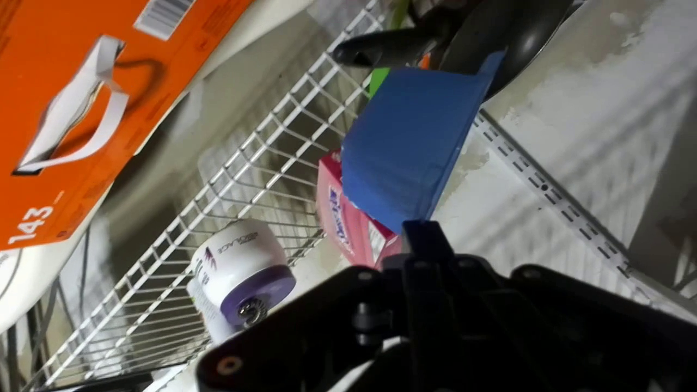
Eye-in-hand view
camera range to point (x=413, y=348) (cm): 8.4
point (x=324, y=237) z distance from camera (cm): 71.2
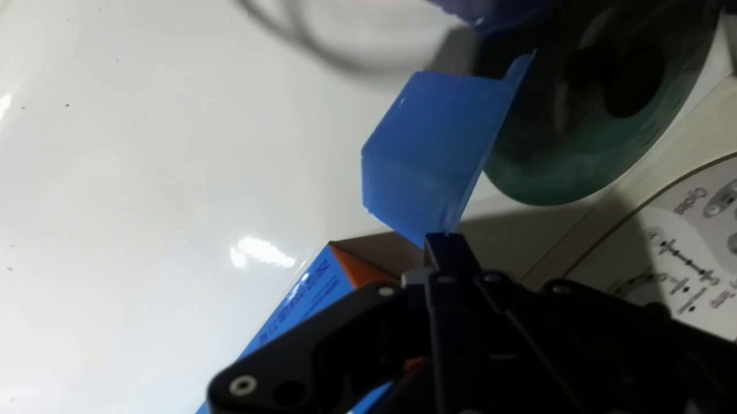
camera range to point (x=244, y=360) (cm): 9.3
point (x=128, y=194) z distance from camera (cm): 25.0
